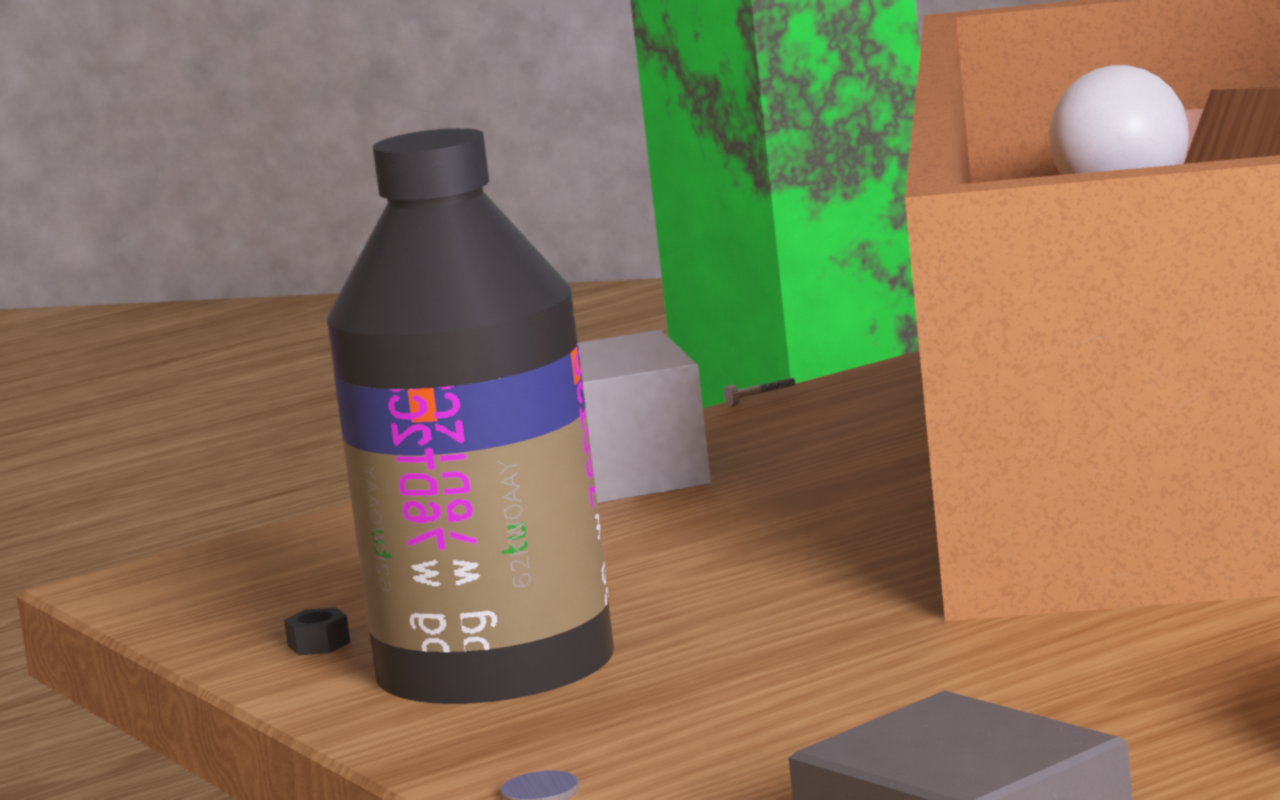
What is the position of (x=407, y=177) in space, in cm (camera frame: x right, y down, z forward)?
(-6.2, -5.9, 97.6)

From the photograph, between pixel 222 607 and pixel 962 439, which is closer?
pixel 962 439

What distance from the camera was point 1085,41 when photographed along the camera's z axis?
4.134 feet

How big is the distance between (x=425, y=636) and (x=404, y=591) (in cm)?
1.3

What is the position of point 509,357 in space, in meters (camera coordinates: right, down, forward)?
(-0.035, -0.011, 0.973)

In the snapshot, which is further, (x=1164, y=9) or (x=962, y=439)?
(x=1164, y=9)

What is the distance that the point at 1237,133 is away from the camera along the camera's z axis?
1020 mm

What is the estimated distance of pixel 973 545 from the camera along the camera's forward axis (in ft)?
3.313

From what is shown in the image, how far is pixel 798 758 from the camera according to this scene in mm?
851

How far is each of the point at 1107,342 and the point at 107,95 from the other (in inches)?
158.99

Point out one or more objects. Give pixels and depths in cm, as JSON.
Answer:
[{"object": "bolt", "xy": [736, 395], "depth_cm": 126.0}, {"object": "coin", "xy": [541, 786], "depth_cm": 92.1}]

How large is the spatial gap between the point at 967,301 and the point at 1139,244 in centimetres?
4.8

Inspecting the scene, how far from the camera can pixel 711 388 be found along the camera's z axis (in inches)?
101.23

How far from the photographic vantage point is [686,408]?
1.165m

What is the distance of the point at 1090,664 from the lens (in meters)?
0.969

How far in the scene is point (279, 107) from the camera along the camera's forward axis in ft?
15.950

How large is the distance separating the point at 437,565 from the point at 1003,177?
36.3 cm

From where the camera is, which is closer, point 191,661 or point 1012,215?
point 1012,215
